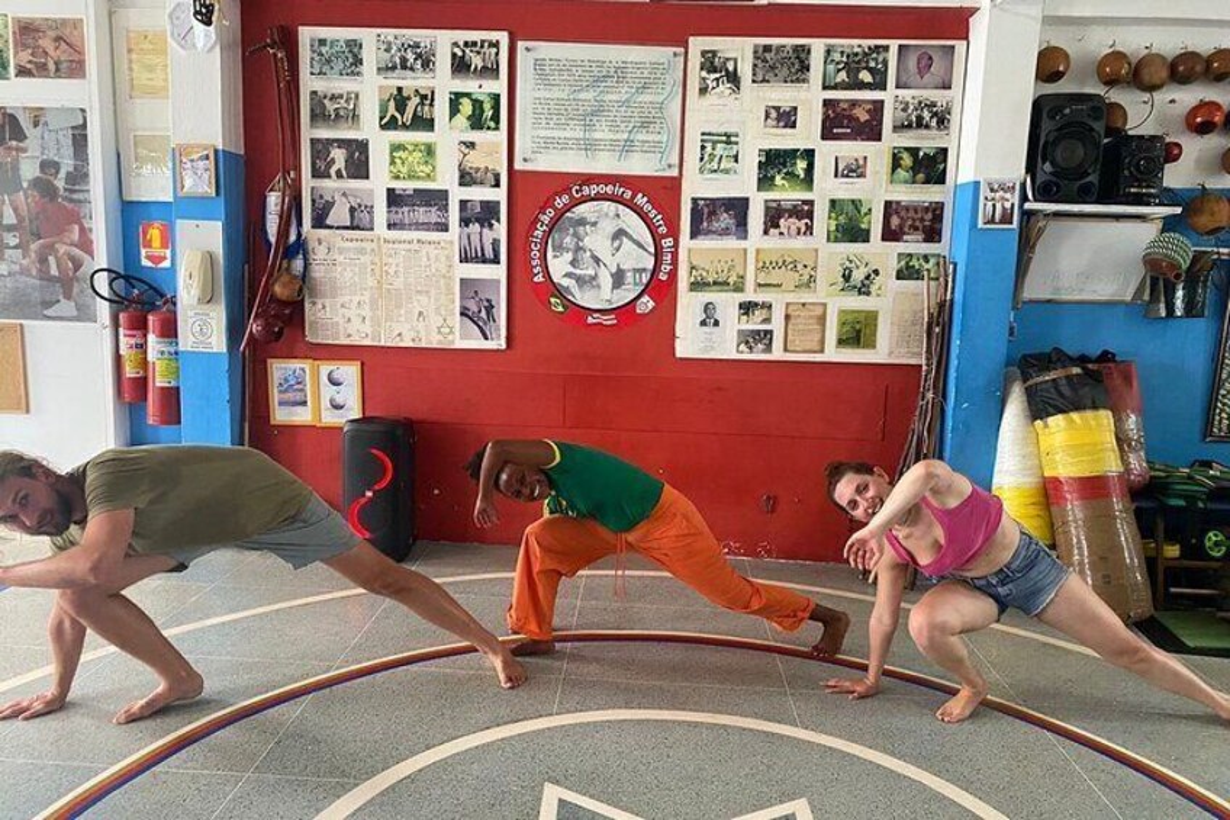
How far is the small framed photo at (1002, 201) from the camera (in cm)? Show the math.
Edges: (999, 179), (999, 228)
Actual size ≈ 26.4 cm
Size in the image = 228 - 179 = 49 px
Focal length ≈ 810 px
Depth = focal length · actual size / size in the image = 810 · 26.4 / 49 = 436.4 cm
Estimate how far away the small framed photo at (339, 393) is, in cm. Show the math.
Edges: (338, 360), (338, 426)
Actual size ≈ 39.8 cm
Size in the image = 426 - 360 = 66 px
Depth = focal length · actual size / size in the image = 810 · 39.8 / 66 = 488.5 cm
